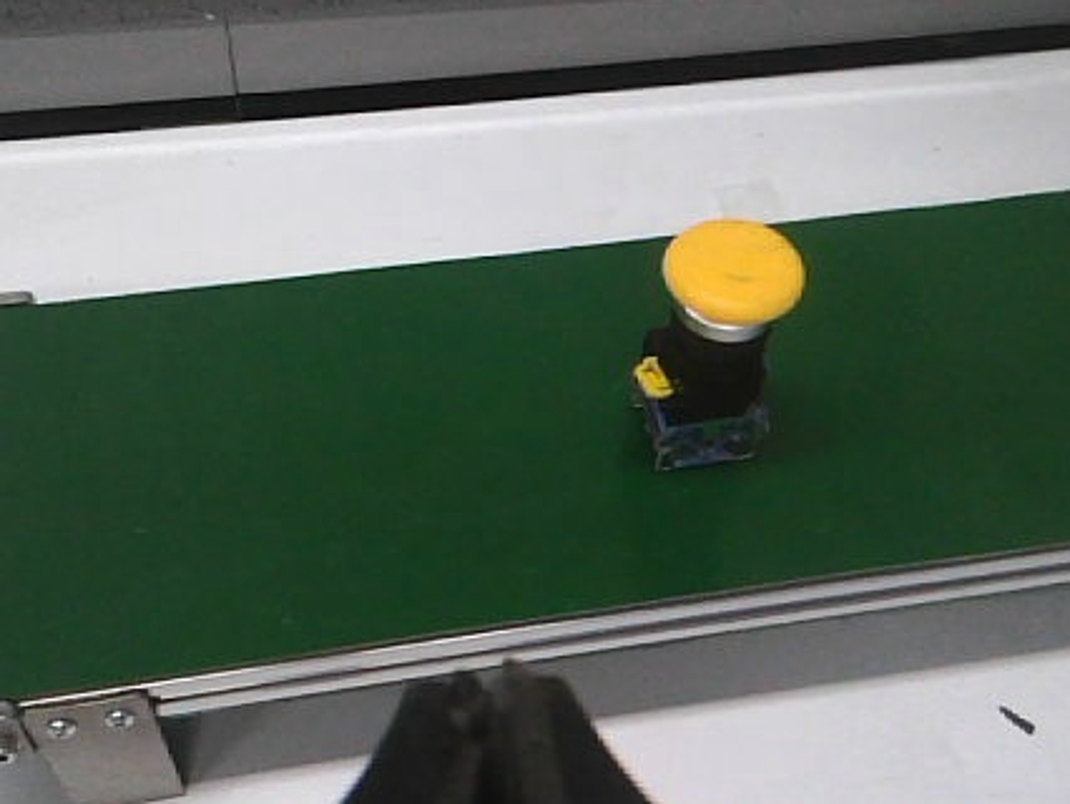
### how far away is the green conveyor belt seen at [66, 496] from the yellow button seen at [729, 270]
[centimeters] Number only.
20.6

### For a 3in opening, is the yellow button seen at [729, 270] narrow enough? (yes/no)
yes

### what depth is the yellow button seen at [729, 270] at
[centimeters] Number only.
34.6

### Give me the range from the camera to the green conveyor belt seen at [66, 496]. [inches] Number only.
14.7

